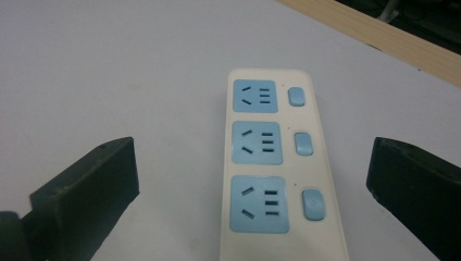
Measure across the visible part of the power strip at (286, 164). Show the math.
Actual size ≈ 6.9 cm
Edges: (224, 164), (328, 164)
Apparent size = 328 − 224 = 104 px
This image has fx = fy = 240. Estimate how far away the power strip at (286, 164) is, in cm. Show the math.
Distance from the camera = focal length × actual size / apparent size = 240 × 6.9 / 104 = 15.9 cm
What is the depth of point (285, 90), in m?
0.192
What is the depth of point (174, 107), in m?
0.219
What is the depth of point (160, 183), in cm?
17.9
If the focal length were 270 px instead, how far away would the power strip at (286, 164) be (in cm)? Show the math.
Distance from the camera = focal length × actual size / apparent size = 270 × 6.9 / 104 = 17.9 cm
